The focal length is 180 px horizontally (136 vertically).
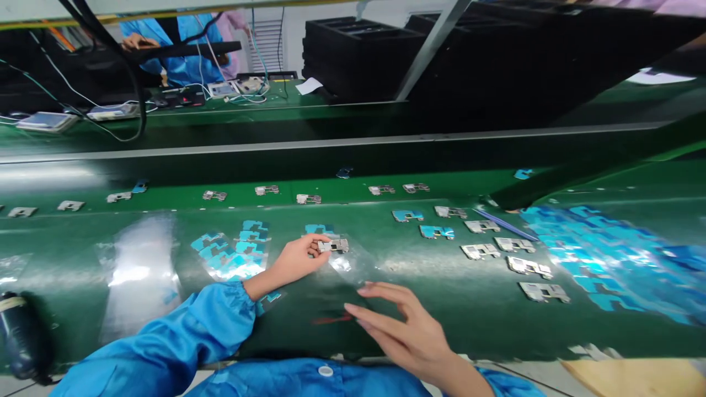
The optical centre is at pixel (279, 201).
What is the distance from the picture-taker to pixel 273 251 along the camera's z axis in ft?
1.317

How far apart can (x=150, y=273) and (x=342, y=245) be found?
43.1 cm

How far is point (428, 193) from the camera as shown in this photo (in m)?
0.493

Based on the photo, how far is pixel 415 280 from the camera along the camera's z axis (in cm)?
35.4

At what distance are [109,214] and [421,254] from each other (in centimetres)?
80.6

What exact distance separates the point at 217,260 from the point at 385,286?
12.87 inches

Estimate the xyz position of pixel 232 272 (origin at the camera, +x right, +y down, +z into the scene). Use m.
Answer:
(-0.103, 0.204, 0.381)

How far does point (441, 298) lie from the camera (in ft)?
1.103

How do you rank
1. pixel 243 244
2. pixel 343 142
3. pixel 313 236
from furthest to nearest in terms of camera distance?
pixel 343 142, pixel 243 244, pixel 313 236

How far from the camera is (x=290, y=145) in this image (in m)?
0.763

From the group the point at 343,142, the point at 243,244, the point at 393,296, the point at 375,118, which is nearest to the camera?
the point at 393,296

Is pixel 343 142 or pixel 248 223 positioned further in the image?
pixel 343 142

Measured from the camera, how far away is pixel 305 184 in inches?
20.66

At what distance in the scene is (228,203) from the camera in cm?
49.7

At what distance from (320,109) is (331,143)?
0.938 feet

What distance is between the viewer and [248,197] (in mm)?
505

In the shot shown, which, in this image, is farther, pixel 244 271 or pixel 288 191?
pixel 288 191

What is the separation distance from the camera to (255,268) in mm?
384

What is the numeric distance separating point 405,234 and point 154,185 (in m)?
0.954

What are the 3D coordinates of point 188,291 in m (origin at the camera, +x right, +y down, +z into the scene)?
(-0.191, 0.248, 0.367)

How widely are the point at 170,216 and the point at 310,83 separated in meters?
0.994

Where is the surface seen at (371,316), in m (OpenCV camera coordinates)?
(0.107, 0.177, 0.205)

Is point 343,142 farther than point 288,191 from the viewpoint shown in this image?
Yes
